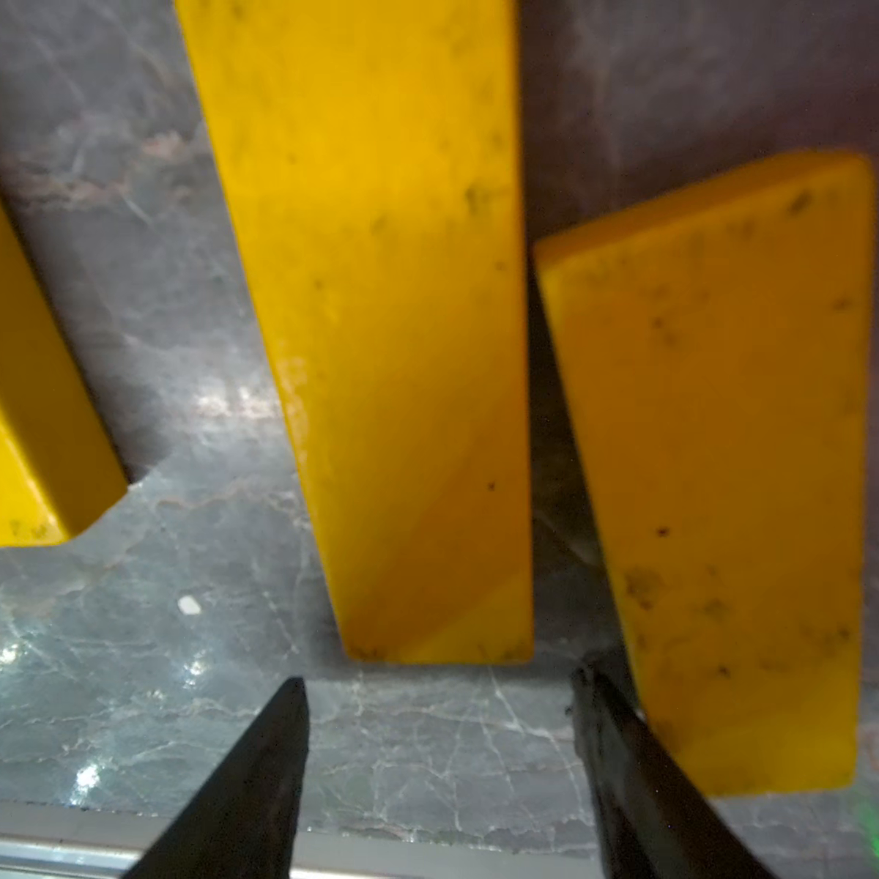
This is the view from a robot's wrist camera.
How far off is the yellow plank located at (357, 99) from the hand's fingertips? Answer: approx 9.4 cm
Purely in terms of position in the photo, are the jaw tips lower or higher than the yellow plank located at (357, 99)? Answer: lower
